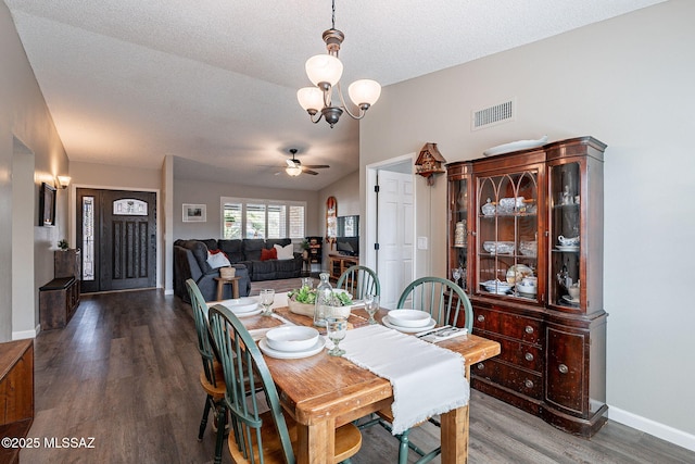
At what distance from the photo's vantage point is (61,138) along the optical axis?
5430 millimetres

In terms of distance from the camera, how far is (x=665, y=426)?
6.66ft

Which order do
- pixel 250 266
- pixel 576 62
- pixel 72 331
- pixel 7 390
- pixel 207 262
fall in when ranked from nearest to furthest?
pixel 7 390 → pixel 576 62 → pixel 72 331 → pixel 207 262 → pixel 250 266

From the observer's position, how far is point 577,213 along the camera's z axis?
216 cm

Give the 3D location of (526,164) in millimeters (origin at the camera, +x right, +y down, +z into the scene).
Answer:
(1279, -482, 2379)

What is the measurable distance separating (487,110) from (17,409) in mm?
3853

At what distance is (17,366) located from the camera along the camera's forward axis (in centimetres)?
187

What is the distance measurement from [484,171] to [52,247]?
6010 mm

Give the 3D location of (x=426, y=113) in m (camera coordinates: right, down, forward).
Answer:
(0.81, -1.22, 3.42)

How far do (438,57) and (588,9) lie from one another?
111 cm

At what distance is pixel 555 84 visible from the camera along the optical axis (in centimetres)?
247

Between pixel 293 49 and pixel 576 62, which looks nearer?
pixel 576 62

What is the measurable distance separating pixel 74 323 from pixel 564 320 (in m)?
5.55

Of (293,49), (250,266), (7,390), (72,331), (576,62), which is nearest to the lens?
(7,390)

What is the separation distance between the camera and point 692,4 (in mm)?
1946

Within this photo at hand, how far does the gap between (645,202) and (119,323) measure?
5624 mm

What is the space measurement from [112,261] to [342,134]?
5223 millimetres

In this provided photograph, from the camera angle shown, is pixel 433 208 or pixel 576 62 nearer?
pixel 576 62

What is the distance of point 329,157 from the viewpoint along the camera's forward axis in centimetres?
727

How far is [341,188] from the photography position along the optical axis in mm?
9039

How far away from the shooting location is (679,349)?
6.56 ft

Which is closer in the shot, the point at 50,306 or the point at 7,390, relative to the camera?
the point at 7,390

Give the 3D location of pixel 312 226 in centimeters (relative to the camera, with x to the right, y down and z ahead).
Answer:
(-107, -16, 1009)
